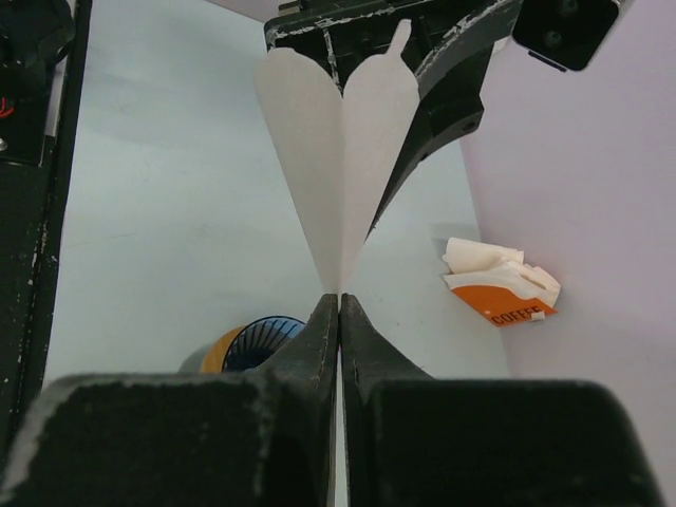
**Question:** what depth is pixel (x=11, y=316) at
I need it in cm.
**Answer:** about 40.2 centimeters

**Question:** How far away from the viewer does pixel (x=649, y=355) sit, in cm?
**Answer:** about 58.1 centimeters

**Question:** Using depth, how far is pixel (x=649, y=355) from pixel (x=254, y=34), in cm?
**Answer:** about 79.2 centimeters

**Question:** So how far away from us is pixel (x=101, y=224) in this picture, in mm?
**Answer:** about 477 millimeters

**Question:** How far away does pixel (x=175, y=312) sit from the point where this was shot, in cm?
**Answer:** about 48.8 centimeters

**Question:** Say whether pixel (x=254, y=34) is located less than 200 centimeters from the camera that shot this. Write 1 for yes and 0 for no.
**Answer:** 1

